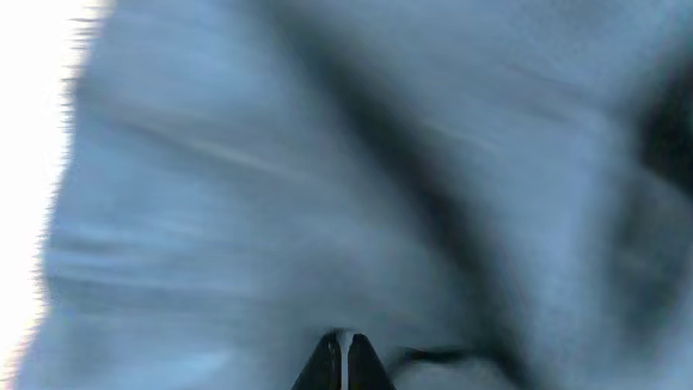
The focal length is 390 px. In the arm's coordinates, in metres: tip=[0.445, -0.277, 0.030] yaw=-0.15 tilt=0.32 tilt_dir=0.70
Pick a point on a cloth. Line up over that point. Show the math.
Cloth: pixel (388, 169)
Going straight down, the gripper lands at: (322, 292)
Error right in the picture ≈ 0.022 m
Error up in the picture ≈ 0.041 m
Picture right, in the arm's axes = (cos(yaw), sin(yaw)) = (cos(-0.15), sin(-0.15)) = (0.989, -0.149)
Picture up, in the arm's axes = (-sin(yaw), cos(yaw)) = (0.149, 0.989)
Move = error right * picture right + error up * picture up = 0.022 * (0.989, -0.149) + 0.041 * (0.149, 0.989) = (0.028, 0.037) m
New position = tip + move = (0.445, -0.277) + (0.028, 0.037) = (0.473, -0.240) m
Length of the move = sqrt(0.028^2 + 0.037^2) = 0.046 m
Lined up before moving (within 0.02 m)? 0.046 >= 0.02, so no
